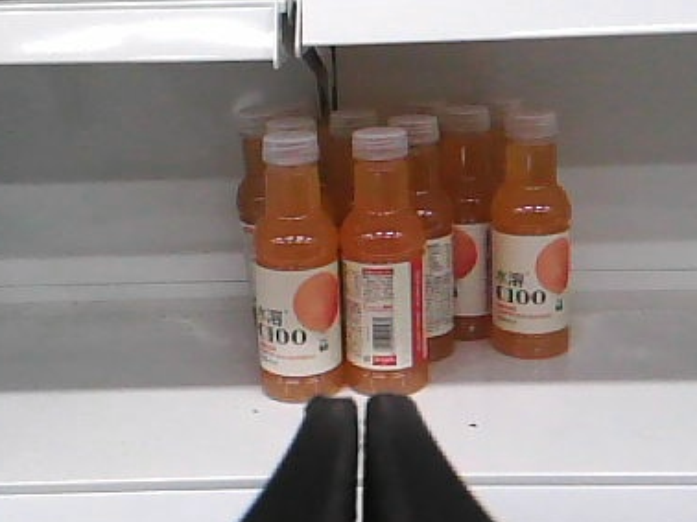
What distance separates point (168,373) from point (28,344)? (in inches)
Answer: 5.9 in.
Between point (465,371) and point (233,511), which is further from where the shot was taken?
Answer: Point (465,371).
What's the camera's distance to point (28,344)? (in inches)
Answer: 31.6 in.
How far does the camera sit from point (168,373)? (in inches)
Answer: 29.0 in.
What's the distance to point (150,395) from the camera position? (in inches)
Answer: 27.6 in.
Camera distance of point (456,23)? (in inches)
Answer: 18.7 in.
